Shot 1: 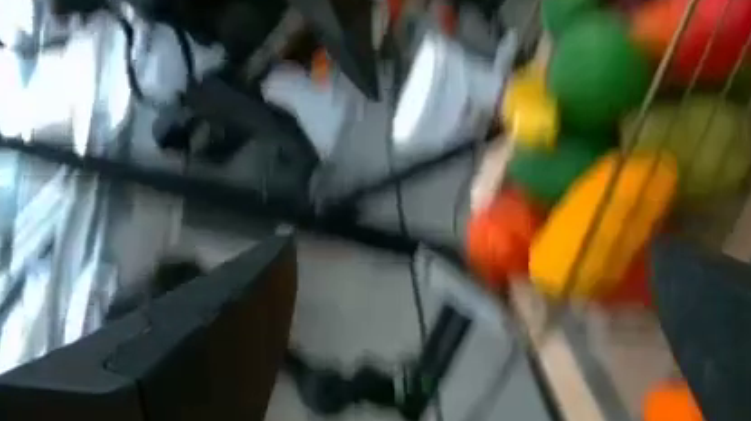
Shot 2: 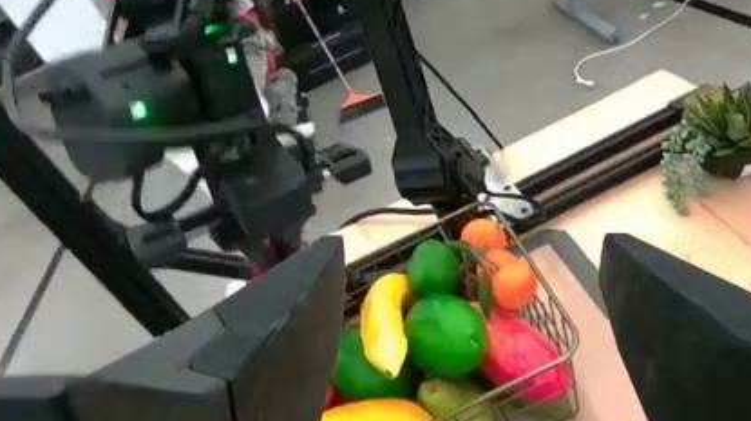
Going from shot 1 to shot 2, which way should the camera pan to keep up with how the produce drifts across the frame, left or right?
left
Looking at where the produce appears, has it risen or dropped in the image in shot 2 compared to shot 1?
dropped
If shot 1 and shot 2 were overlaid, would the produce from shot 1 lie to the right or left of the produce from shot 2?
right
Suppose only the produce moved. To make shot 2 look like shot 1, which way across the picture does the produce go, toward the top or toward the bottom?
toward the top
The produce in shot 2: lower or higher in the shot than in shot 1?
lower
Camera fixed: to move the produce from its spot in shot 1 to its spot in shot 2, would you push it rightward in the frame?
no
